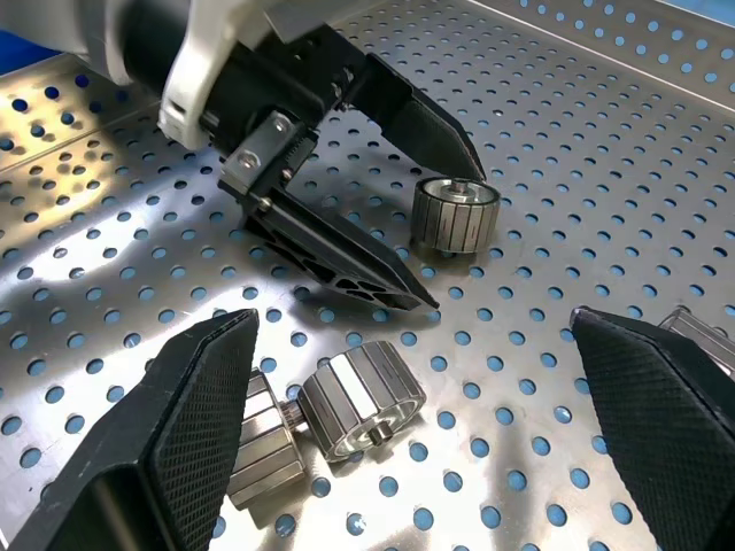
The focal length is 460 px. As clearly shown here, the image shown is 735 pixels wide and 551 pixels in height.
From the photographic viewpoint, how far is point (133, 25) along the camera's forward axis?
13.7 centimetres

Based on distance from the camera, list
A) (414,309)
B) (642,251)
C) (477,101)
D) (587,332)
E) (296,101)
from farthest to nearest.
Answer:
(477,101) > (642,251) > (414,309) > (296,101) > (587,332)

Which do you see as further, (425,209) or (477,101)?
(477,101)

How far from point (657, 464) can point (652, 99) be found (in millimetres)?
276

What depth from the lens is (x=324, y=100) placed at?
0.144 metres

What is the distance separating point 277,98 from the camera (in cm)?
13.9

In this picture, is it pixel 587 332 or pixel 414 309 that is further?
pixel 414 309

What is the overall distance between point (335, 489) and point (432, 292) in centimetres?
8.3

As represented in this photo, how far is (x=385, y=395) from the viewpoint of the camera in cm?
11.8

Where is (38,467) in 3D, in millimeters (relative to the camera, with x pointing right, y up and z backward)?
(-102, -60, -141)

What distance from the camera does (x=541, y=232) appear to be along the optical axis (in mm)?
206

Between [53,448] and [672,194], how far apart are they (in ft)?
0.924

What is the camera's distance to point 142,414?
6.1cm

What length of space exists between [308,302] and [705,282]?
0.551ft

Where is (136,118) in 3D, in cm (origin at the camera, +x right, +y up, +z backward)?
(-12.4, 8.6, -24.4)

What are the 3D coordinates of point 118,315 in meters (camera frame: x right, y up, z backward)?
(-0.096, -0.015, -0.176)

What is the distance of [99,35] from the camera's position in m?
0.135

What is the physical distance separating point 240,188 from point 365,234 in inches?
1.73

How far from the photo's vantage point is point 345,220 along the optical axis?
15.2cm

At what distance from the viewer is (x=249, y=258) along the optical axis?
0.634 feet

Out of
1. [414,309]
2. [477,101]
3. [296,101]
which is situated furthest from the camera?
[477,101]

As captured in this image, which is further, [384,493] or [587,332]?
[384,493]

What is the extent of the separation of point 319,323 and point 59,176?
15.1cm
